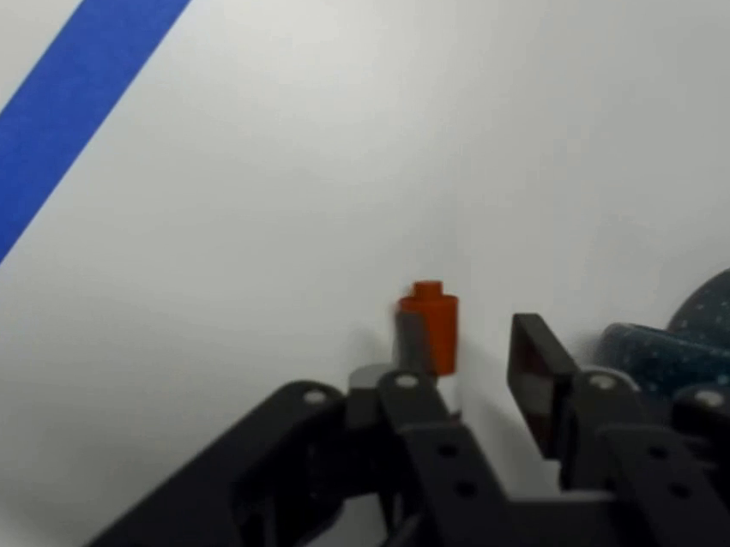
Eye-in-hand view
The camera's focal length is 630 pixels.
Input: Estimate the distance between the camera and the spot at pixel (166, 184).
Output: 18.2cm
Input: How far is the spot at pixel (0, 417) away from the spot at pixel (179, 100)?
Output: 10.5cm
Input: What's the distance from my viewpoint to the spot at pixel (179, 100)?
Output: 18.1cm
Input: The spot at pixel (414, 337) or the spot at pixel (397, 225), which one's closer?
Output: the spot at pixel (414, 337)
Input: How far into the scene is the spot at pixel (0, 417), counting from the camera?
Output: 17.9cm
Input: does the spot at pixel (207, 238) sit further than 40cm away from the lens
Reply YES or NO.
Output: NO
